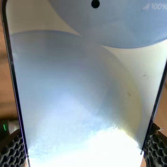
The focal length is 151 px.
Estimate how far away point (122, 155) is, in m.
0.10
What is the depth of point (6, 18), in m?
0.06
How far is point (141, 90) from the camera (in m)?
0.08
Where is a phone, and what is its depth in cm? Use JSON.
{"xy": [88, 93], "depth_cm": 7.7}
